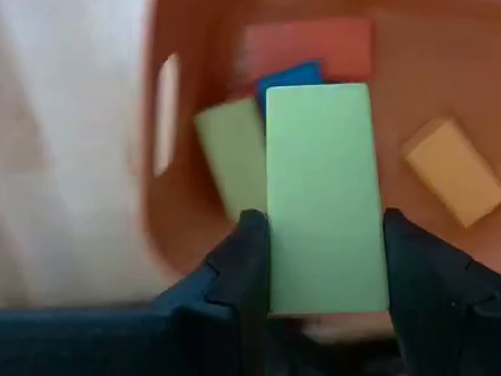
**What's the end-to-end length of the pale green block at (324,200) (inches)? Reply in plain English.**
close to 2.5 inches

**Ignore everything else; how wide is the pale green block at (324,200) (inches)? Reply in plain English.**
About 1.1 inches, judging by the image.

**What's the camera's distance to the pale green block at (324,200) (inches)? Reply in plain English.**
Estimated at 4.0 inches.

